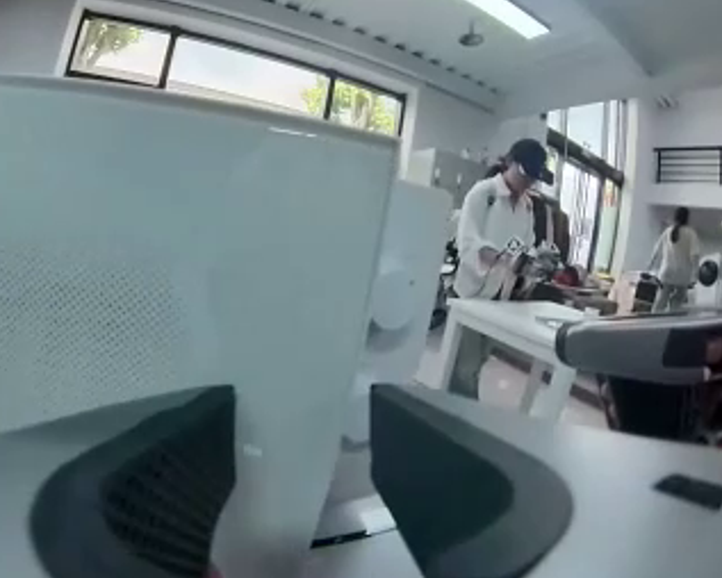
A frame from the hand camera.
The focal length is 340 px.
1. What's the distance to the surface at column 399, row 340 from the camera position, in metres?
0.23 meters
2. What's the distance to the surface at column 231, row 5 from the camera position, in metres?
2.16 meters
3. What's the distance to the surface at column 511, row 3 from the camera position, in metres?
1.64 meters
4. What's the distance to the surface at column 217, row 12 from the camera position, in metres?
2.19 meters
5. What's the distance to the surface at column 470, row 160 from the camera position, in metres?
3.44 meters
